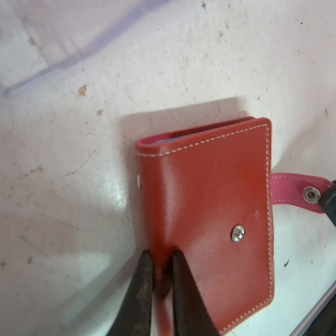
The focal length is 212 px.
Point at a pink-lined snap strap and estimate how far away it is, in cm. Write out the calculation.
Position in the image: (289, 190)
Edges: (296, 206), (302, 174)
Span in pixels = √((302 - 296)² + (206 - 174)²) = 33 px
Real span ≈ 1.9 cm
Distance from the camera = focal length · real span / span in pixels = 212 · 1.9 / 33 = 12.2 cm
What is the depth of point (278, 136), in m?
0.145
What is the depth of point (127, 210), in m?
0.093
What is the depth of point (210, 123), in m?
0.112
